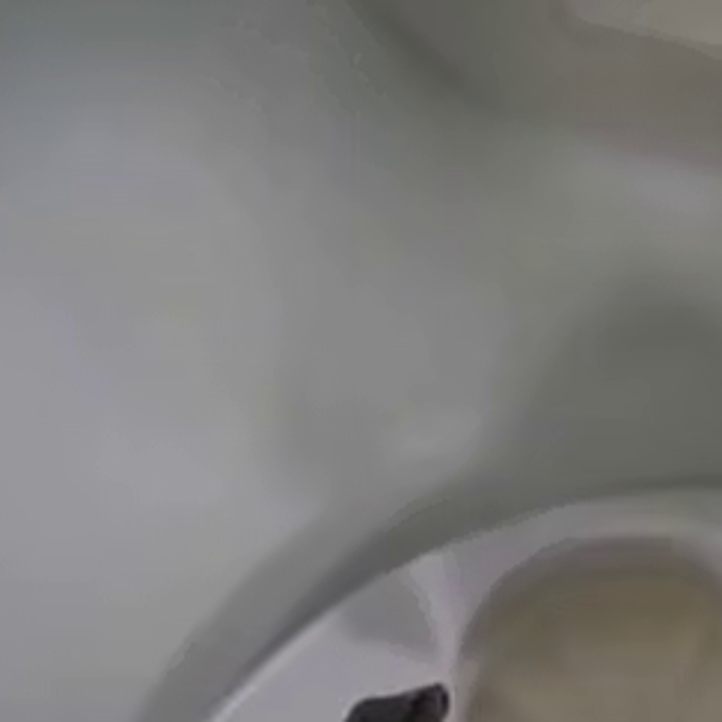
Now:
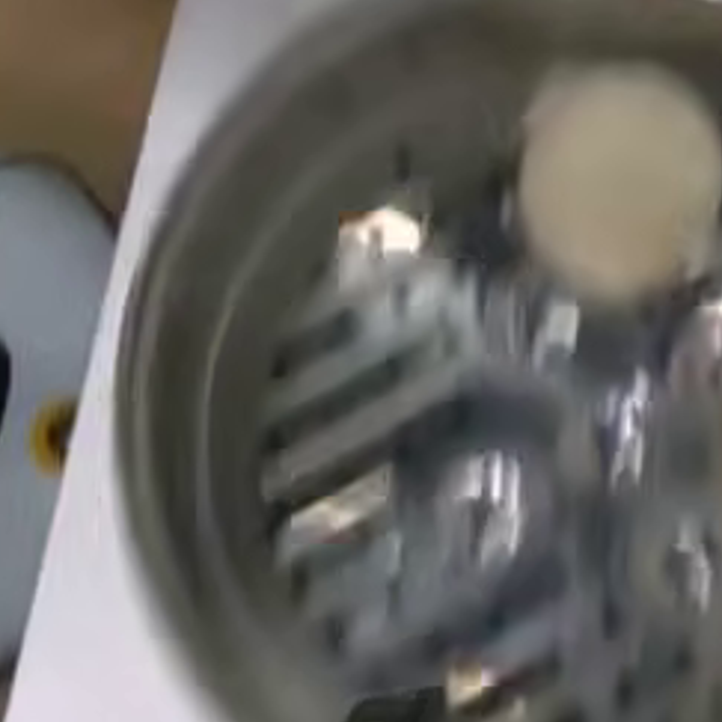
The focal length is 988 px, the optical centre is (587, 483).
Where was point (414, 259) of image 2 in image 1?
out of view
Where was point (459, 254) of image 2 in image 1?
out of view
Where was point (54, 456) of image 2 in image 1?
hidden
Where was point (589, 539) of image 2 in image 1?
out of view
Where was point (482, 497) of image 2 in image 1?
out of view
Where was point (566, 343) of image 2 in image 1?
out of view
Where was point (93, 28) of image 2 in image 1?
out of view
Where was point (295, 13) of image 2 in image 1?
out of view
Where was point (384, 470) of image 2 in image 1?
out of view
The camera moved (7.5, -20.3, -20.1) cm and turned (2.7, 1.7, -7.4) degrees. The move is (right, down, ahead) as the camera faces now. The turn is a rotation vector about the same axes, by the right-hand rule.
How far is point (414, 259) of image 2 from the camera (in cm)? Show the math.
In image 1: out of view, so can't triangulate
Depth ≈ 36.1 cm
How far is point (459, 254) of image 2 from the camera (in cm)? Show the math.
In image 1: out of view, so can't triangulate
Depth ≈ 36.3 cm
